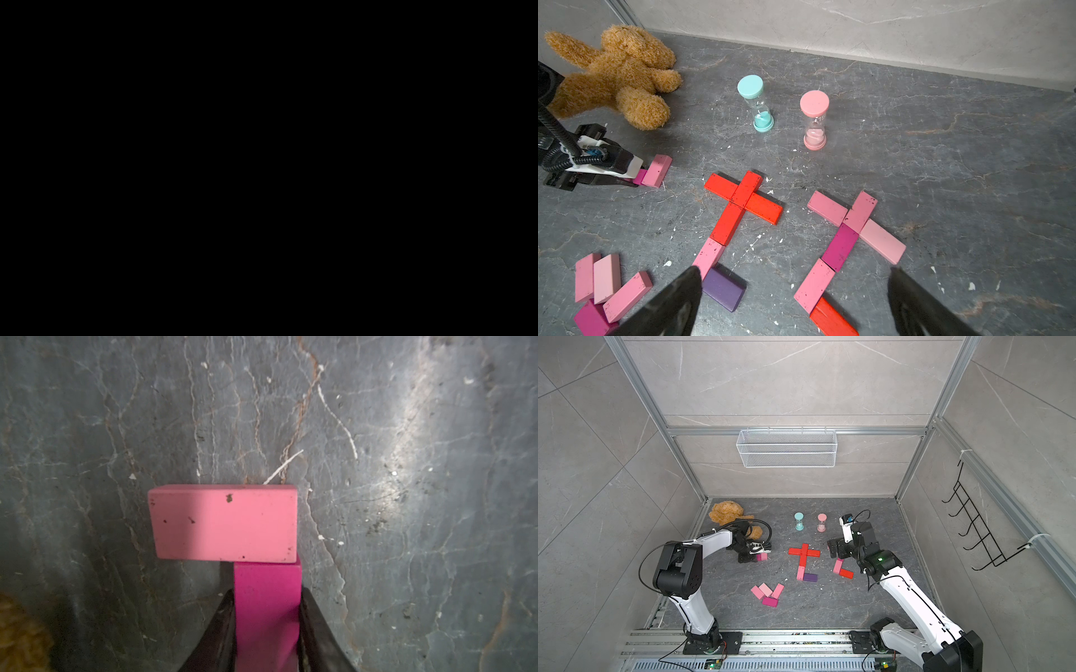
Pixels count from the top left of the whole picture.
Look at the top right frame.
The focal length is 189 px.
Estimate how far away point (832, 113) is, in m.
0.395
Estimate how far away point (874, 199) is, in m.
0.299
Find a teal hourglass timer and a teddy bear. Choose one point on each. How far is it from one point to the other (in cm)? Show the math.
Teal hourglass timer: at (757, 105), depth: about 33.8 cm
Teddy bear: at (622, 72), depth: about 41.4 cm
Offset in the image plane: about 32.5 cm
Depth offset = 41.4 - 33.8 = 7.6 cm
Total distance = sqrt(offset in the image plane^2 + depth offset^2) = sqrt(32.5^2 + 7.6^2) = 33.4 cm
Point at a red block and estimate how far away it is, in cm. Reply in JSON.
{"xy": [832, 320], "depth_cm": 24.5}
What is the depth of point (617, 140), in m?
0.427
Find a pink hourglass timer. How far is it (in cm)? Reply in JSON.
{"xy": [814, 119], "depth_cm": 29.1}
